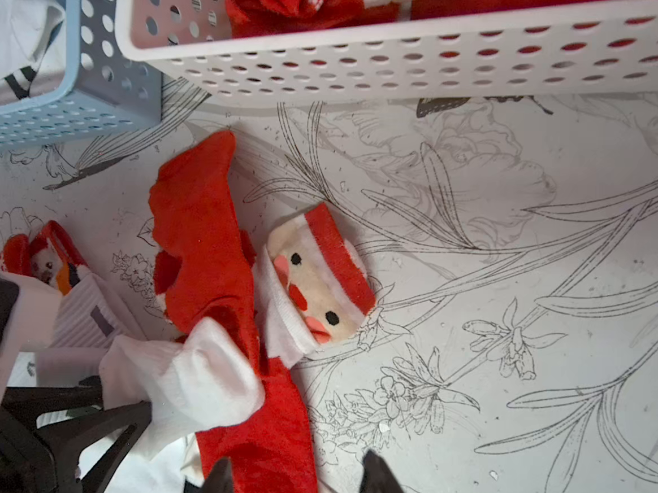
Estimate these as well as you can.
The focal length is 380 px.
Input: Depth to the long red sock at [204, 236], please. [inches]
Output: 8.5 in
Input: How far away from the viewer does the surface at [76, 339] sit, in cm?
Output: 27.2 cm
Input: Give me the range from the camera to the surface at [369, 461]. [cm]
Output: 9.9 cm
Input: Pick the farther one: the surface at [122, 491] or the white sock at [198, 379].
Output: the surface at [122, 491]
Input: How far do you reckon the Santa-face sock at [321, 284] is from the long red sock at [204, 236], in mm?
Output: 73 mm
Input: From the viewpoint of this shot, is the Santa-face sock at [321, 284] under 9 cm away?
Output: no
